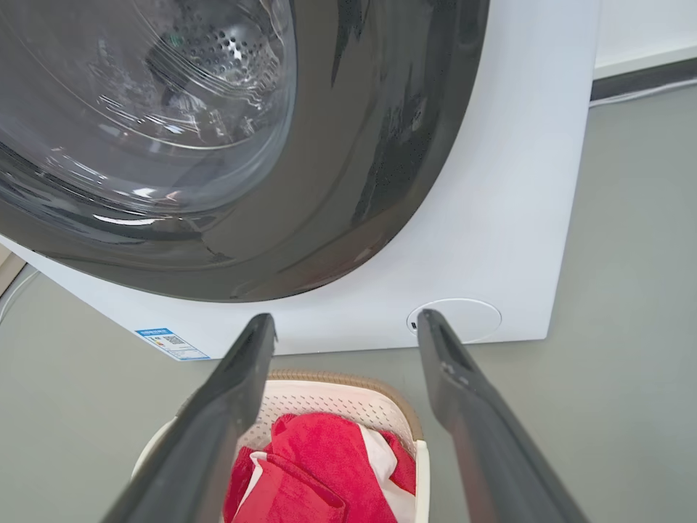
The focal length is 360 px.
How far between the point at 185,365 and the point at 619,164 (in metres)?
0.788

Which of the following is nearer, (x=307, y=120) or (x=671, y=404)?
(x=307, y=120)

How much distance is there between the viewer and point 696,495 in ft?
1.004

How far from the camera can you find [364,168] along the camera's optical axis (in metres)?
0.197

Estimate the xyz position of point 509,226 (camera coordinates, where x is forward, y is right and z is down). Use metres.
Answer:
(0.272, 0.123, -0.026)

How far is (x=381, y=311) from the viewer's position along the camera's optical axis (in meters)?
0.387

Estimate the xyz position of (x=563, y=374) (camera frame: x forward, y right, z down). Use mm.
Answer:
(406, 247, 130)

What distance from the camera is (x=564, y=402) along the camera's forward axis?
0.389m

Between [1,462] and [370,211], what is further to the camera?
[1,462]

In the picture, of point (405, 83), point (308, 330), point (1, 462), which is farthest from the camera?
point (1, 462)

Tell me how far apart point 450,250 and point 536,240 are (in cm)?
6.6

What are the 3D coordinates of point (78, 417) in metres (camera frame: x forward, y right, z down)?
(0.595, -0.474, 0.274)

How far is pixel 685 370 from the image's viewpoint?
1.221 ft

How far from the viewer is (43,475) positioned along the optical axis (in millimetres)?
542

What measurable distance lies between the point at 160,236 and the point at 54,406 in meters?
0.585

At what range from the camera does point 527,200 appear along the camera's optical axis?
25.0 centimetres

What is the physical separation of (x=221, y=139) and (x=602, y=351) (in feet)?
1.521

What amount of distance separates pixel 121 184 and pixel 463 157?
0.911ft

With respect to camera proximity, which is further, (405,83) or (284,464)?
(284,464)

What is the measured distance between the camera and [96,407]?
0.596 meters

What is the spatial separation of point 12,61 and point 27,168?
8.4 centimetres

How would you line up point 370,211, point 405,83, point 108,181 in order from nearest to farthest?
point 405,83, point 370,211, point 108,181

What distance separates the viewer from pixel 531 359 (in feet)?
1.401
